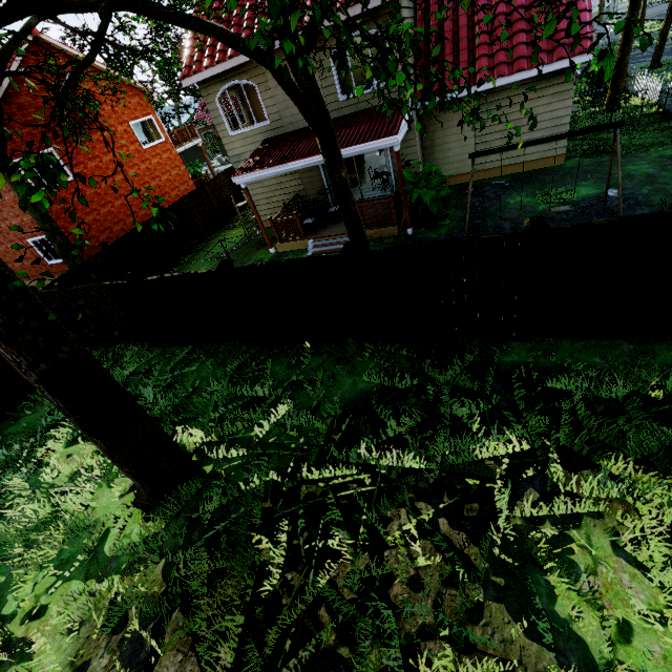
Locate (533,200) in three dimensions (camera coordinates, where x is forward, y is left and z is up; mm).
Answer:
(11039, -6503, 4467)

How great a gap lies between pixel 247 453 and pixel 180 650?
9.43 ft

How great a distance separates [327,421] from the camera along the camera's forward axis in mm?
6539

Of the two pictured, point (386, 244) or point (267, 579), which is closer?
point (267, 579)

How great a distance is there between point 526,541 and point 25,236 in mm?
22894

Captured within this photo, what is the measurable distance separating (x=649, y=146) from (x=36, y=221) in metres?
22.6

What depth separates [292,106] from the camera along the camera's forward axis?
12797 mm

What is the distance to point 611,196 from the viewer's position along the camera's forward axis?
384 inches

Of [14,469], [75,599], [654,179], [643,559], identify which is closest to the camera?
[643,559]

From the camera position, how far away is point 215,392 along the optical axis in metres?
8.09

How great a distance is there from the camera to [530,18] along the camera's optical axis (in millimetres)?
10789

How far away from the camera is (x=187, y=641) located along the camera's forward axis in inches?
177

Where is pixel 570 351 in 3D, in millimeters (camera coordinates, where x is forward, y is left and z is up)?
(6156, -4300, -279)

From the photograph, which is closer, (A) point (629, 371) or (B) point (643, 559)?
(B) point (643, 559)

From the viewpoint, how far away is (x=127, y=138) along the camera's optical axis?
62.3 ft

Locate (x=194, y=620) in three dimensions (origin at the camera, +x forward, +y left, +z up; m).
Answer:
(4.66, 1.96, -3.94)

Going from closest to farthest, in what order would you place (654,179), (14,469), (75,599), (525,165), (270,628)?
(270,628)
(75,599)
(14,469)
(654,179)
(525,165)

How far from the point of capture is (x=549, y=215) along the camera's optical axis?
10.0 m

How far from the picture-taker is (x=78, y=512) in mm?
6316

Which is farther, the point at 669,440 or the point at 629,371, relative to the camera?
the point at 629,371

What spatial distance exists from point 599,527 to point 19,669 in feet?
26.9

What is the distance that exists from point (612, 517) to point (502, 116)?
13.1m

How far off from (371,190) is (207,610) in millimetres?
15250
